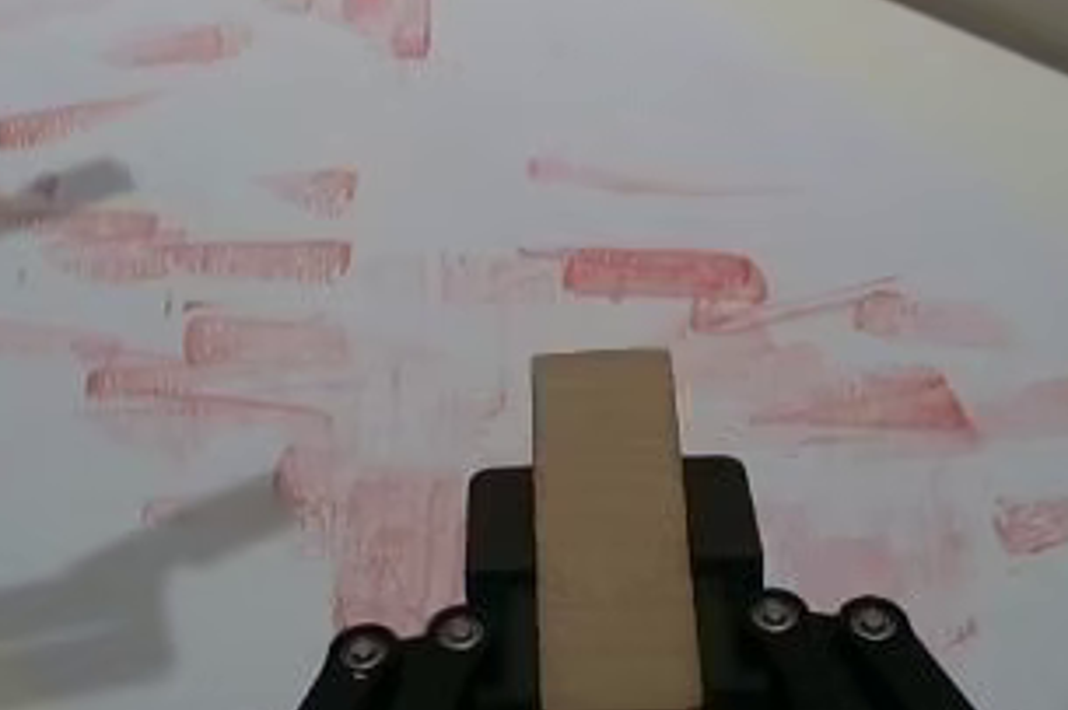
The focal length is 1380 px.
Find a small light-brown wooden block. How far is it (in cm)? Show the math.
Position in the image: (618, 624)
Edge pixels: (541, 570), (688, 563)
Size in the image = √((688 − 541)² + (570 − 563)²) = 147 px
Real size ≈ 1.6 cm
Distance = focal length × real size ÷ size in the image = 1380 × 1.6 ÷ 147 = 15.0 cm
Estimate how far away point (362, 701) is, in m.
0.137
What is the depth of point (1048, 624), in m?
0.244
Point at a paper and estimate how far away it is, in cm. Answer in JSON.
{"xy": [414, 141], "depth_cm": 31.0}
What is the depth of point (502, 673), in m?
0.143
